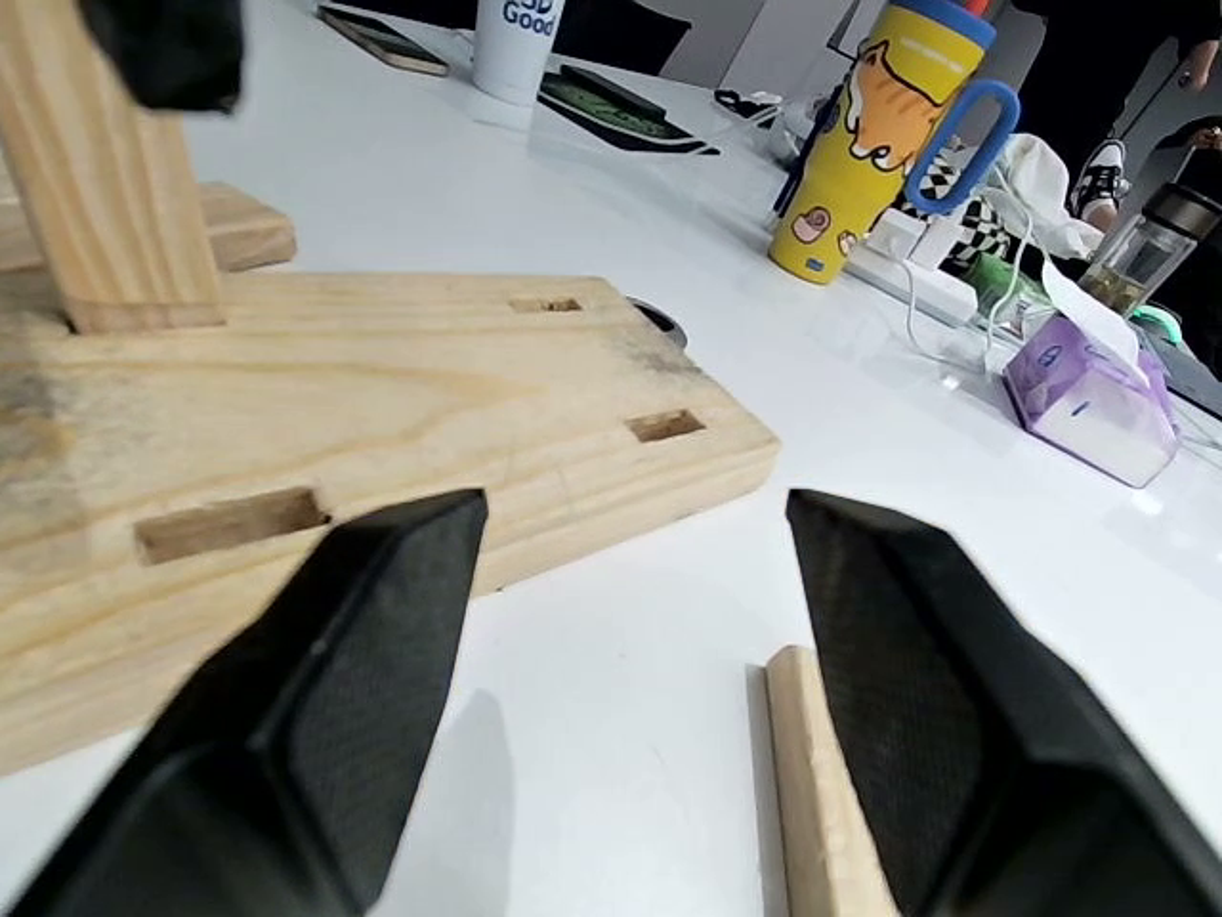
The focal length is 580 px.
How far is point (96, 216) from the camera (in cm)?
13.9
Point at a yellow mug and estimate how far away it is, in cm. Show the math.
Location: (905, 94)
Opposite edges: (829, 116), (972, 185)
Span in the image = √((972 - 829)² + (185 - 116)²) = 159 px
Physical span ≈ 13.0 cm
Depth = focal length × physical span / span in the image = 580 × 13.0 / 159 = 47.4 cm
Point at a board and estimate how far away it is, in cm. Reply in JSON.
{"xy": [180, 463], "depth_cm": 13.4}
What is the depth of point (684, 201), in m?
0.575
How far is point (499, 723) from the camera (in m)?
0.141
